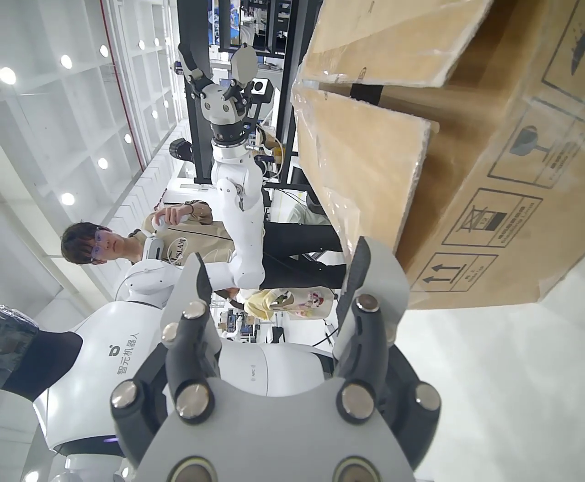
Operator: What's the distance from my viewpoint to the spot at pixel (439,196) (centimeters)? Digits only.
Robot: 11.4
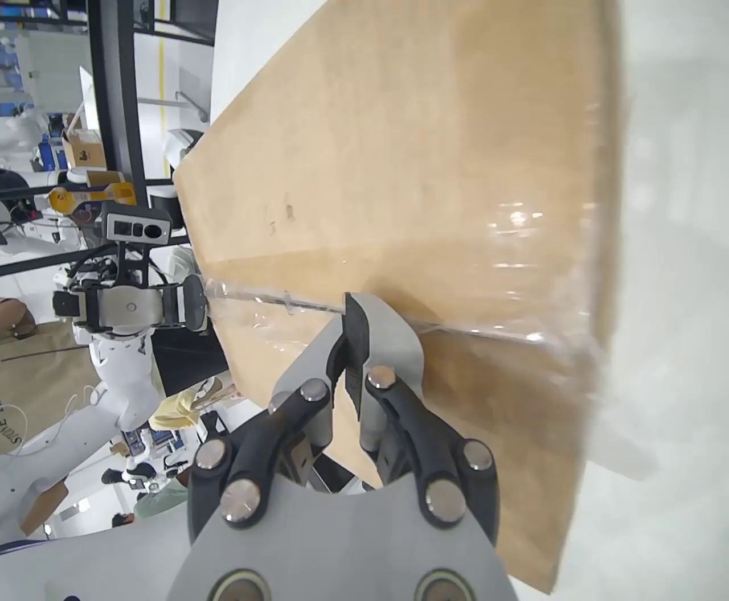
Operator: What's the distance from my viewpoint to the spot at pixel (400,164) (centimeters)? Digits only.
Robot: 10.8
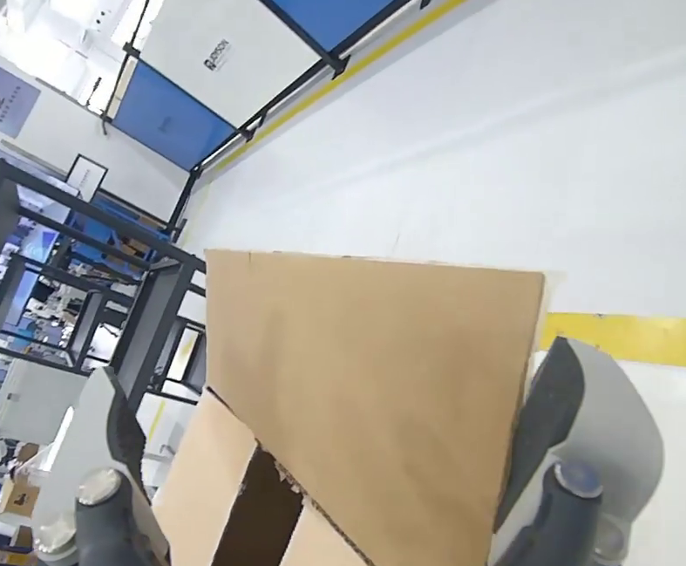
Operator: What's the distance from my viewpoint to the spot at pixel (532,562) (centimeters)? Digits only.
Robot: 6.0
